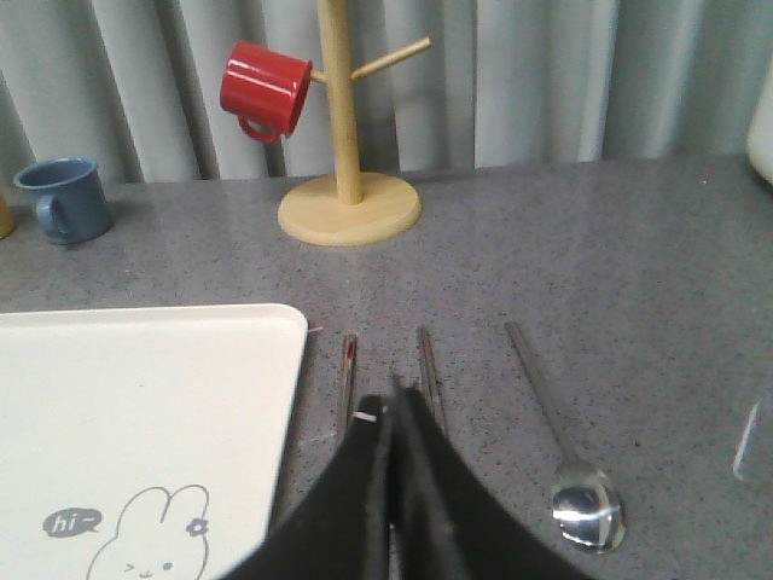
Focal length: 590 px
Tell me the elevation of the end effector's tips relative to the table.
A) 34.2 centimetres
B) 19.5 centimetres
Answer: B) 19.5 centimetres
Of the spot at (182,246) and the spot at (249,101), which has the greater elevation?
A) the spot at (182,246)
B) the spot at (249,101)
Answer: B) the spot at (249,101)
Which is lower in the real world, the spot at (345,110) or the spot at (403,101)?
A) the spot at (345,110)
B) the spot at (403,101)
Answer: B) the spot at (403,101)
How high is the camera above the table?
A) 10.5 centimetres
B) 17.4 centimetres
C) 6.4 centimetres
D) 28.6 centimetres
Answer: D) 28.6 centimetres
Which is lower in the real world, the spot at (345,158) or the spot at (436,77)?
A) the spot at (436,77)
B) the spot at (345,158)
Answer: B) the spot at (345,158)
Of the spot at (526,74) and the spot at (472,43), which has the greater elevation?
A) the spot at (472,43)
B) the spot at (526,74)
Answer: A) the spot at (472,43)
